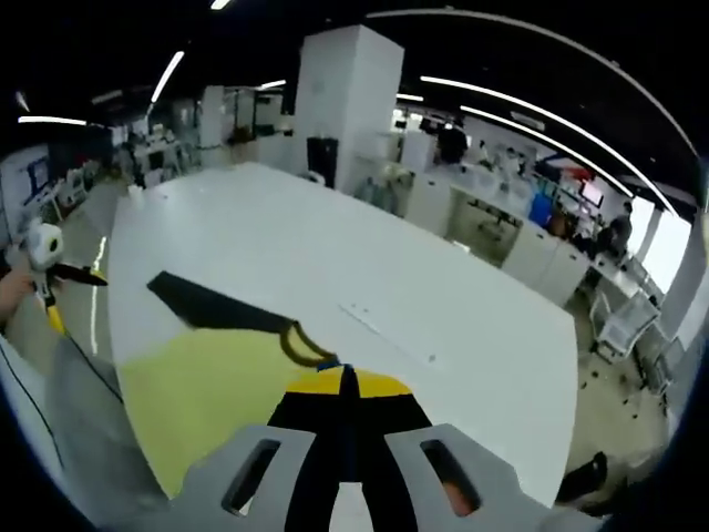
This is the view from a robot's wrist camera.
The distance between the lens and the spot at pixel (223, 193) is 111.4 cm.
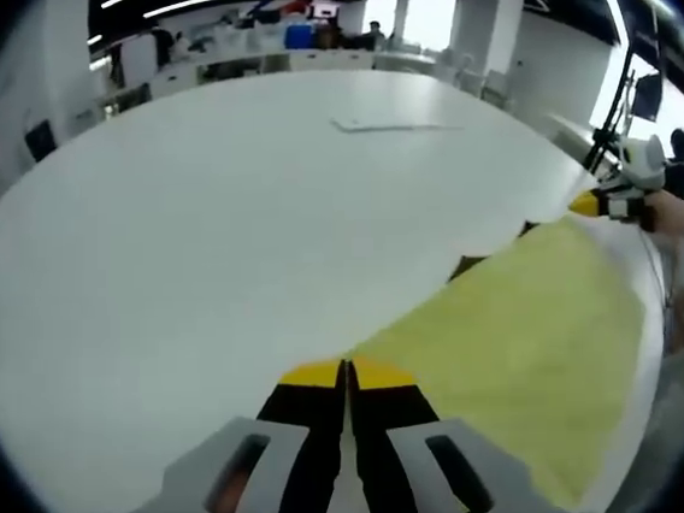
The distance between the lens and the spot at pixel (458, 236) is 21.2 cm.
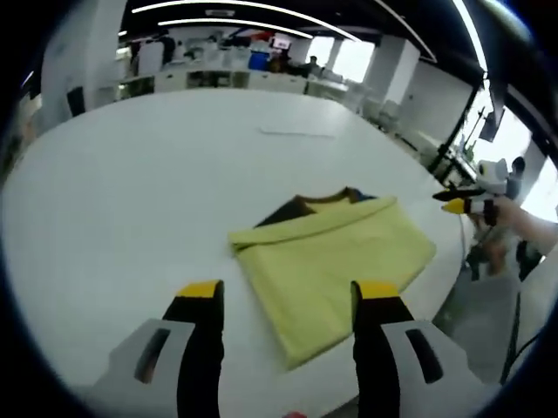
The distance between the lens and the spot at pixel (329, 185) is 37.8 cm.
